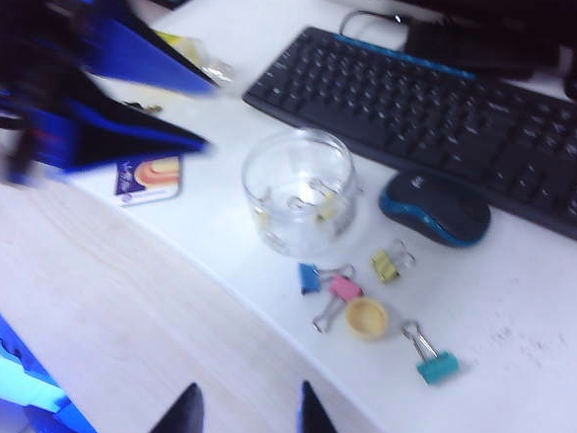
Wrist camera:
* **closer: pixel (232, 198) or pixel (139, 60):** pixel (139, 60)
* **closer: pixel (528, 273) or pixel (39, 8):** pixel (39, 8)
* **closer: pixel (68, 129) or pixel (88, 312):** pixel (68, 129)
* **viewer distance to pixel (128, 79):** 291 mm
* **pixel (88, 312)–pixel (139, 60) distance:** 294 mm
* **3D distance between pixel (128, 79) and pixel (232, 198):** 190 mm
